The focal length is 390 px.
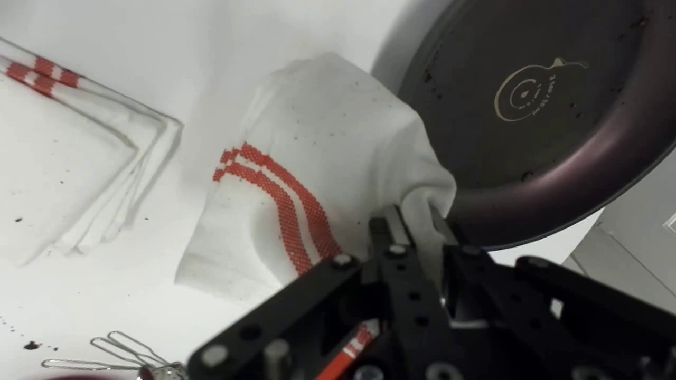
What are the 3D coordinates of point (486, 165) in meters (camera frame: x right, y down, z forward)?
(0.154, -0.026, 0.402)

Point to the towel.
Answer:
(338, 121)

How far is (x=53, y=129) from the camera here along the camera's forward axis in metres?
0.271

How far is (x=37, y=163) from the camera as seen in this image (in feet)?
0.929

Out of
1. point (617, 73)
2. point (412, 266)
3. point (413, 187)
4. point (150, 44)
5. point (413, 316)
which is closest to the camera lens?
point (413, 316)

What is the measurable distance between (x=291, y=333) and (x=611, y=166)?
434mm

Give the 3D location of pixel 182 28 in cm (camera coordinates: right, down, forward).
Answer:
(-10.2, -10.6, 25.4)

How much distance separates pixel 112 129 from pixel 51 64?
0.175 feet

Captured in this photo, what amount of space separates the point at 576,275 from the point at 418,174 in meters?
0.067

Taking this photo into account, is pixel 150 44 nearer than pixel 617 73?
Yes

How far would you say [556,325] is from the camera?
0.294 feet

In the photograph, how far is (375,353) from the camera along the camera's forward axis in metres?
0.089

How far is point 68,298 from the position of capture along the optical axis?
1.240ft

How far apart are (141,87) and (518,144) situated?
34.5cm

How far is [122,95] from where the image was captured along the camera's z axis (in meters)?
0.271

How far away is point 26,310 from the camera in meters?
0.372

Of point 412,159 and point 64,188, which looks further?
point 64,188

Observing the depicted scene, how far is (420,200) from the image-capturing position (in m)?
0.156
